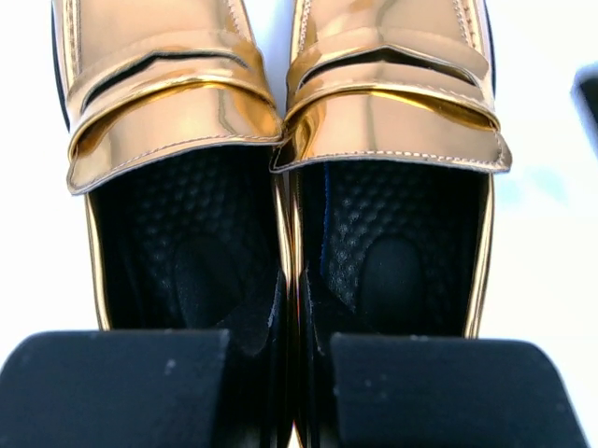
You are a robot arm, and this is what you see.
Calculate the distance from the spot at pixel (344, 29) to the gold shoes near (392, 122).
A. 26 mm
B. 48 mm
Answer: B. 48 mm
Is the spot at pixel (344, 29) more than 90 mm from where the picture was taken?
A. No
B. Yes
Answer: B. Yes
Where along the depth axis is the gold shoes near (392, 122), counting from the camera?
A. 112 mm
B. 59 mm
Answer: A. 112 mm
